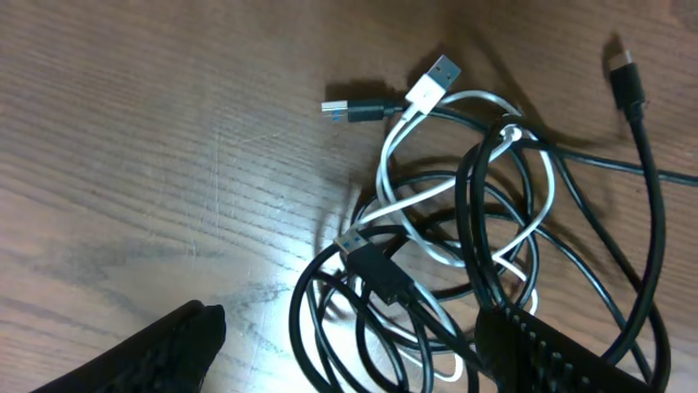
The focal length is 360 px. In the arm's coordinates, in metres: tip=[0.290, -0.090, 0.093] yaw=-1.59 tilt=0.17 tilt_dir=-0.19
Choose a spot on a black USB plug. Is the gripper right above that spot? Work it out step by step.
Black USB plug: at (386, 278)
Where the gripper would land: (345, 228)
Offset right in the image ≈ 0.017 m
Offset up in the image ≈ -0.014 m
Image right, in the arm's axes = (cos(yaw), sin(yaw)) = (cos(-1.59), sin(-1.59)) = (-0.019, -1.000)
Image up, in the arm's axes = (-sin(yaw), cos(yaw)) = (1.000, -0.019)
Move = offset right · image right + offset up · image up = 0.017 · (-0.019, -1.000) + (-0.014) · (1.000, -0.019) = (-0.014, -0.017) m
New position = tip + move = (0.290, -0.090) + (-0.014, -0.017) = (0.276, -0.107) m
Distance to move = √((-0.014)² + (-0.017)²) = 0.022 m
Lined up (within 0.02 m)? 0.022 ≥ 0.02, so no
